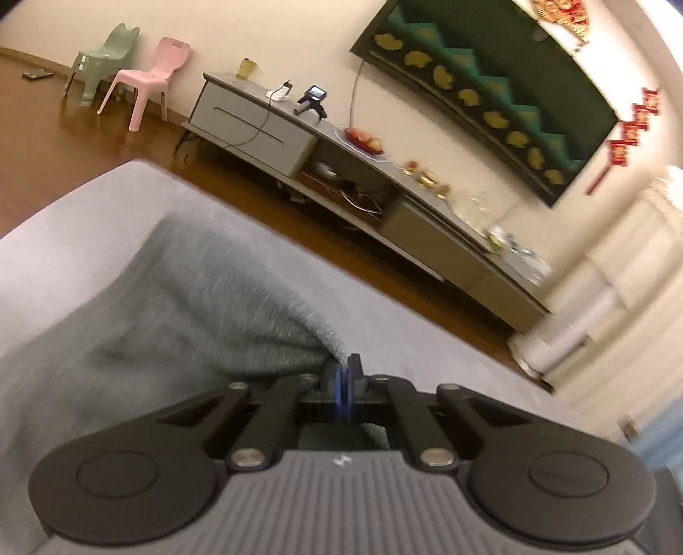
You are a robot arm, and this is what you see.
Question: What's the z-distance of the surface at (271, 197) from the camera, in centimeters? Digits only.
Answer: 152.8

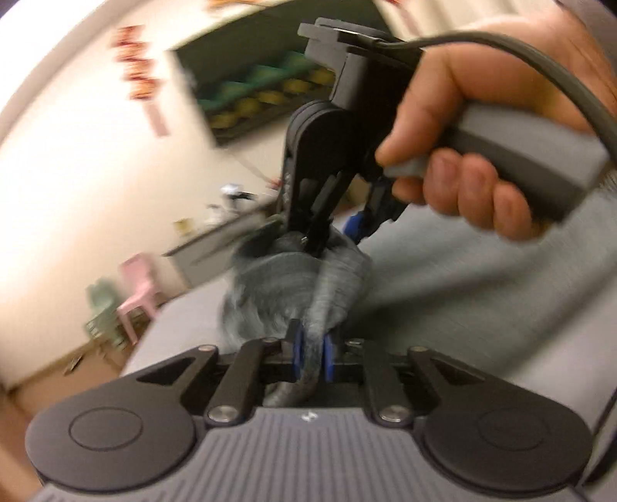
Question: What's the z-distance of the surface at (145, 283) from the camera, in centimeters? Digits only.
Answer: 186.2

